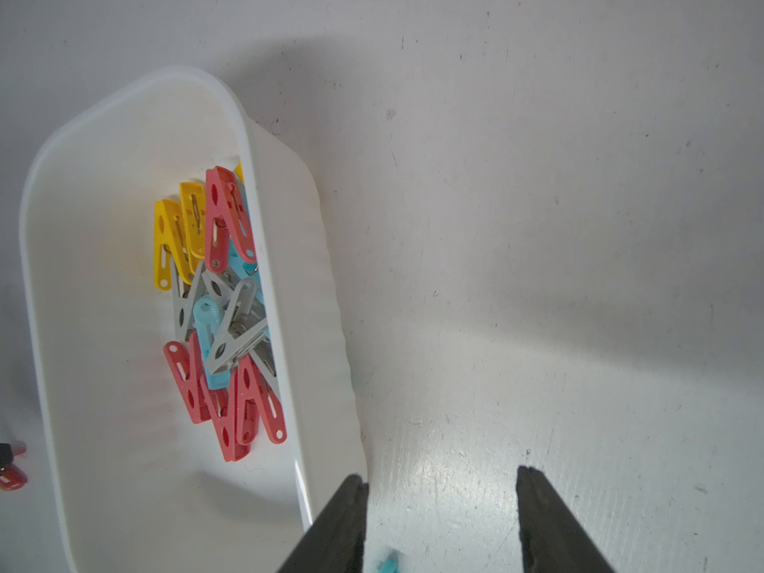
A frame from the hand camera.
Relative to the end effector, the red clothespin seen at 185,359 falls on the left.
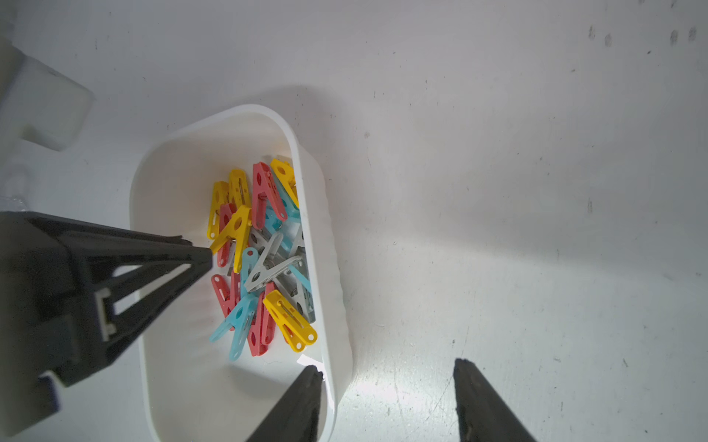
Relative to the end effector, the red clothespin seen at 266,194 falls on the left.
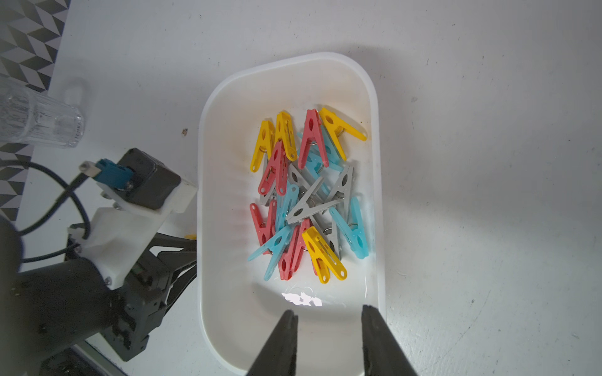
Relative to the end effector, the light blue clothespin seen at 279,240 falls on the left.
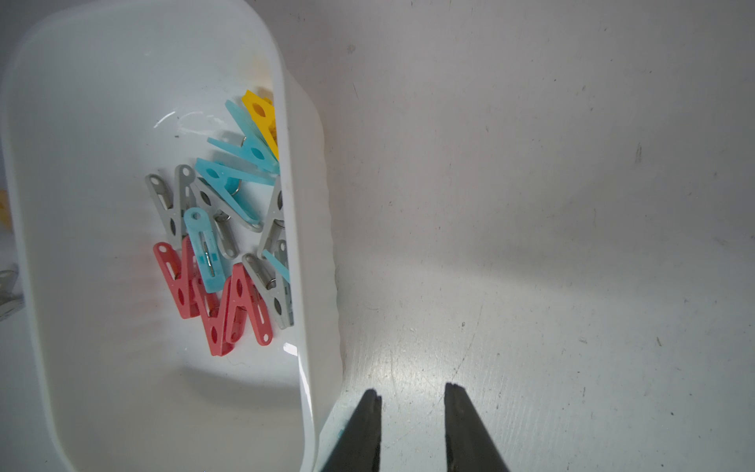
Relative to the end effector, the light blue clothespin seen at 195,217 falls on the left.
